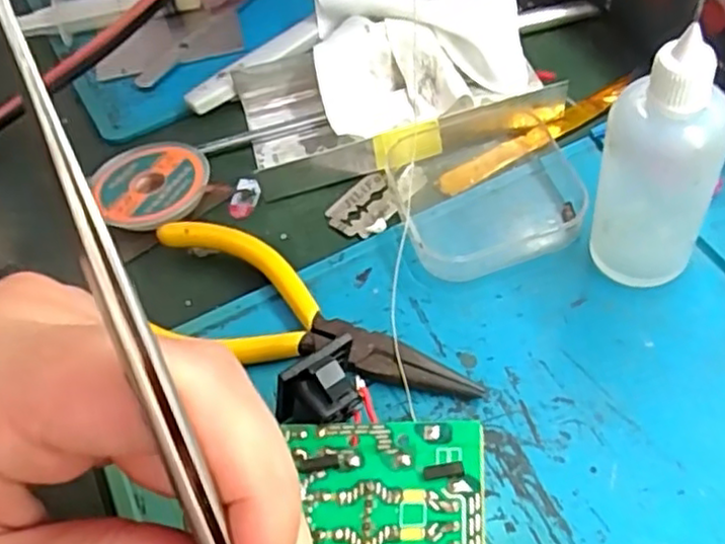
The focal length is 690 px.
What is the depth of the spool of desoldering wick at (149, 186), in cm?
26.9
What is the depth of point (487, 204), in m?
0.246
